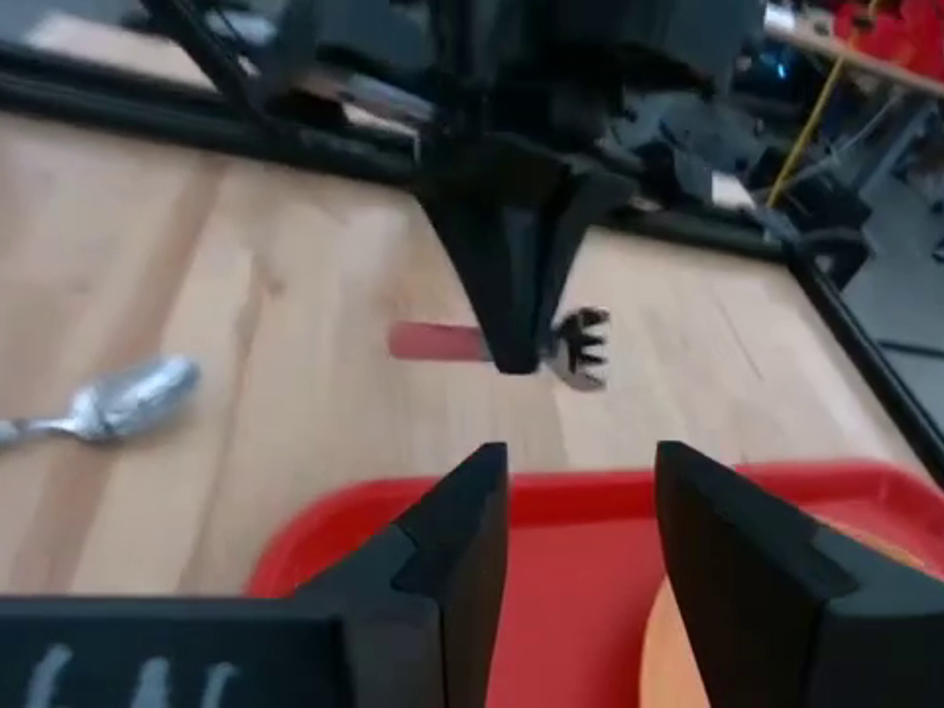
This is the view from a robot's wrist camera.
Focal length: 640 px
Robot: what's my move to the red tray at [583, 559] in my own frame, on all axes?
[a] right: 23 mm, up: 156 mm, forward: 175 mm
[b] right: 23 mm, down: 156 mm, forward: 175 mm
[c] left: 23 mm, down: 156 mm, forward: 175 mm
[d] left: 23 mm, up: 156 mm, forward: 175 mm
b

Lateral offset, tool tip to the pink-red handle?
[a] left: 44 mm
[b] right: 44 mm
a

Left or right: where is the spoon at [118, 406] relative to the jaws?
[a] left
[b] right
a

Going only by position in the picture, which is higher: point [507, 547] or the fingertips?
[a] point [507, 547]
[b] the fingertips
b

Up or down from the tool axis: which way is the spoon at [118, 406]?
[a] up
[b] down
b

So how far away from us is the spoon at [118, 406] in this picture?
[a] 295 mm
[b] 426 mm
a

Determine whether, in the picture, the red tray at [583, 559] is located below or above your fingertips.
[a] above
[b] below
b

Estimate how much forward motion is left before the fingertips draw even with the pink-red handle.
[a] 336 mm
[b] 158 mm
b

